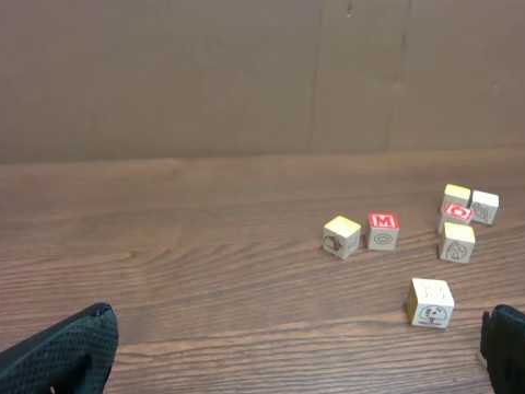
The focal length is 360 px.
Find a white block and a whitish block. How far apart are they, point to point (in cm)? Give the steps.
White block: pixel (456, 242), depth ≈ 37.5 cm
Whitish block: pixel (430, 302), depth ≈ 29.5 cm
Difference across the image ≈ 7.1 cm
Depth difference = 37.5 - 29.5 = 8.0 cm
Distance = sqrt(difference across the image^2 + depth difference^2) = sqrt(7.1^2 + 8.0^2) = 10.7 cm
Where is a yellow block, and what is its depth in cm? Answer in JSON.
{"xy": [342, 226], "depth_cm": 38.3}
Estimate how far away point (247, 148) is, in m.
0.625
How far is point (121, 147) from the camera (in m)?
0.593
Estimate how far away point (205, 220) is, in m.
0.437
